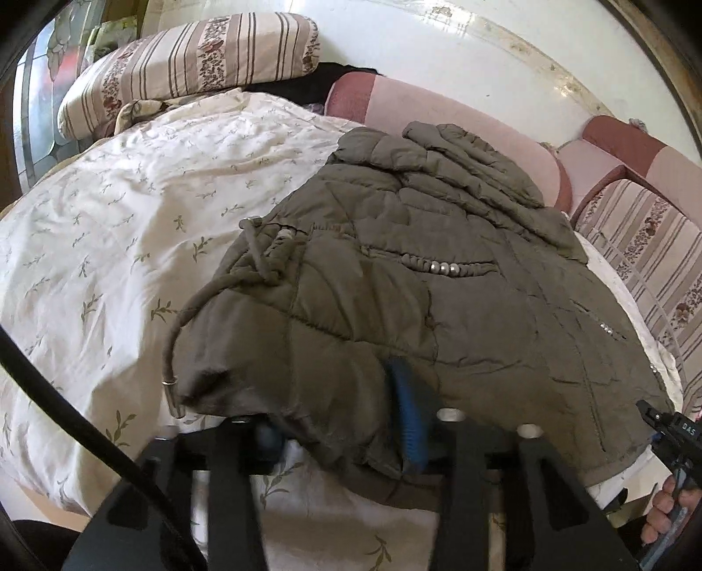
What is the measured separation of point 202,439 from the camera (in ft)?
0.217

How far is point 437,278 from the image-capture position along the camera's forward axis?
200 millimetres

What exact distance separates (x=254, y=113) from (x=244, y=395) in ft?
2.158

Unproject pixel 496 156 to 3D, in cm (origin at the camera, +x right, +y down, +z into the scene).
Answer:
(29.1, -27.1, 42.6)

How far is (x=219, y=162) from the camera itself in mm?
300

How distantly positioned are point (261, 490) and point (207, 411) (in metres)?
0.043

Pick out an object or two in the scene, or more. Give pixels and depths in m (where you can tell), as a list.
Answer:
- puffy grey-brown quilted jacket (395, 299): 0.159 m
- white leafy bedspread (110, 229)

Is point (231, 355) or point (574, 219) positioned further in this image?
point (574, 219)

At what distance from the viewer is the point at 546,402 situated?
123 mm

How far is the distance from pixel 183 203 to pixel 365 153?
0.770ft

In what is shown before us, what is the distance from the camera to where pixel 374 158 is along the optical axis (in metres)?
0.322

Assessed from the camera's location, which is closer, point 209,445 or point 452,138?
point 209,445

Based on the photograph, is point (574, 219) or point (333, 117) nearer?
point (333, 117)

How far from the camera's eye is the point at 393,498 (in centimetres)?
9.4

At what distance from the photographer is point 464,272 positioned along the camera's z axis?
21.0 centimetres

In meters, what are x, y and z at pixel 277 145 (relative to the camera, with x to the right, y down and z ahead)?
(-0.129, -0.266, 0.421)

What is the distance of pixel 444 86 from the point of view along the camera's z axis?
0.694 metres

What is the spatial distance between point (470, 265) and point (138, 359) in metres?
0.244
